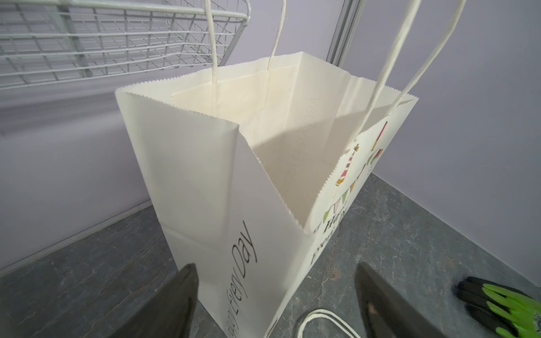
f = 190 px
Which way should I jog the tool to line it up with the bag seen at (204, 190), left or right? left
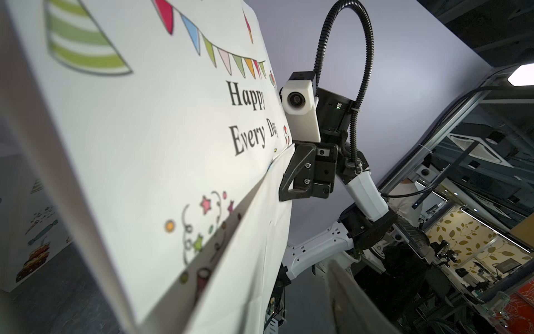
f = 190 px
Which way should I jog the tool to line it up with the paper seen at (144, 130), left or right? left
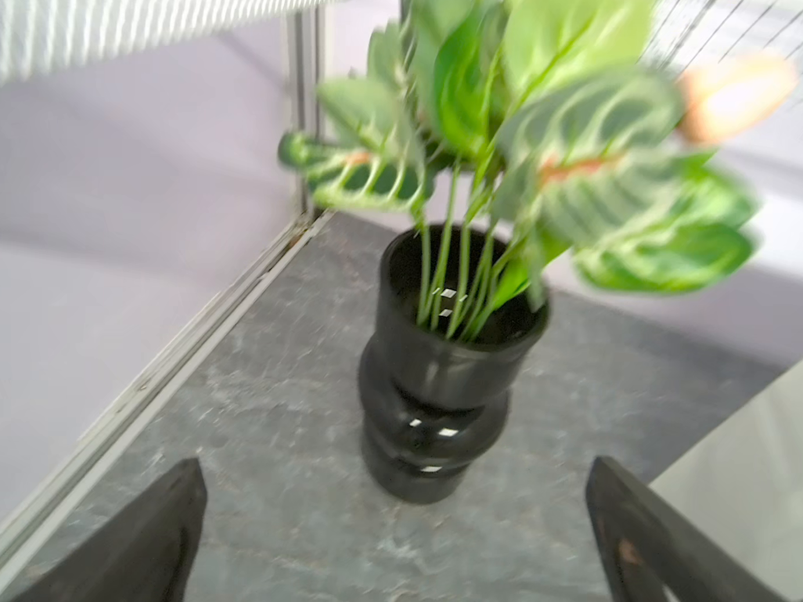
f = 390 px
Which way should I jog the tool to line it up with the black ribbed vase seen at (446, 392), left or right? right
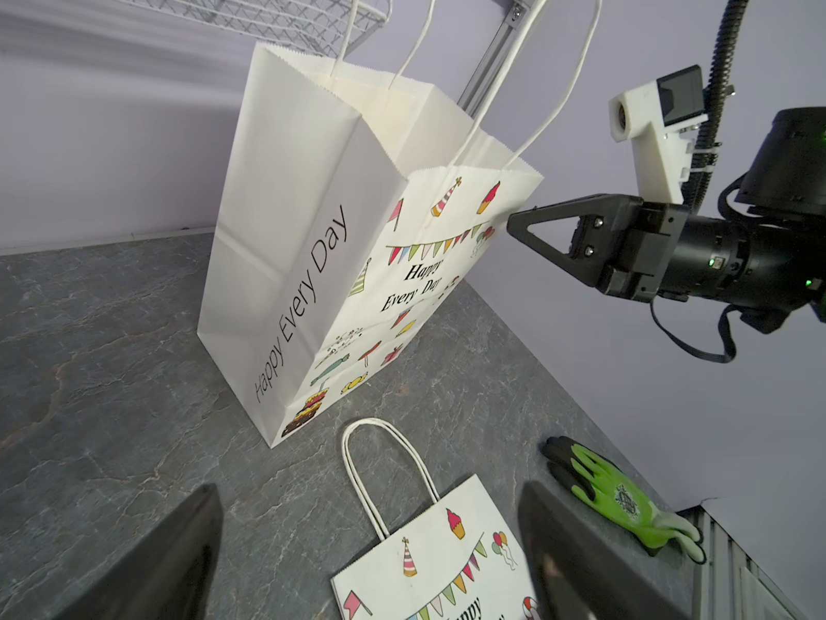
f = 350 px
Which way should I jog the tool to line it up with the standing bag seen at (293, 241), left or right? left
